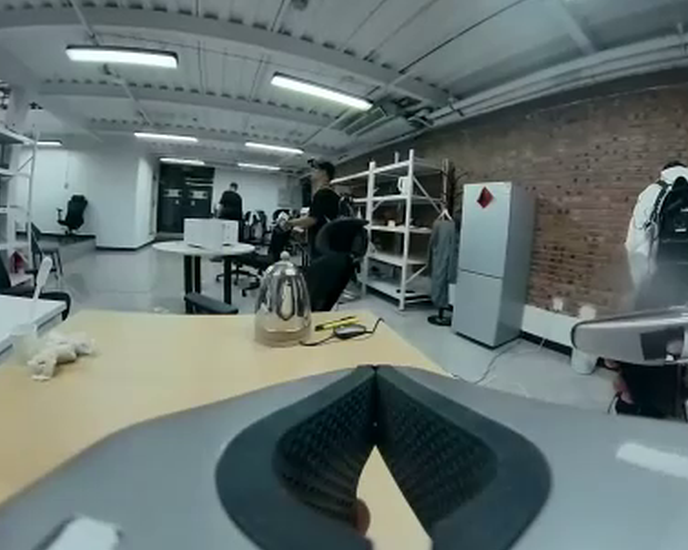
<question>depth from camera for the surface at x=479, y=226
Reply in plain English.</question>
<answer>Somewhere near 2.28 metres.</answer>
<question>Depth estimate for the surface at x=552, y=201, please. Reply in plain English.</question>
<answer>2.14 metres, roughly.</answer>
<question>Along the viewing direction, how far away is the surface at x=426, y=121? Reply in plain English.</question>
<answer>3.14 metres, roughly.</answer>
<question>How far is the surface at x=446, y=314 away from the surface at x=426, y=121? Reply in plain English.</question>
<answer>Close to 2.50 metres.</answer>
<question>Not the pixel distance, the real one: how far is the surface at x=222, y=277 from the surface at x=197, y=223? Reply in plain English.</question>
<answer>About 1.93 metres.</answer>
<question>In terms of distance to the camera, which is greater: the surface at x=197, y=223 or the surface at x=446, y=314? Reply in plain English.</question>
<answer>The surface at x=446, y=314, it's more distant.</answer>
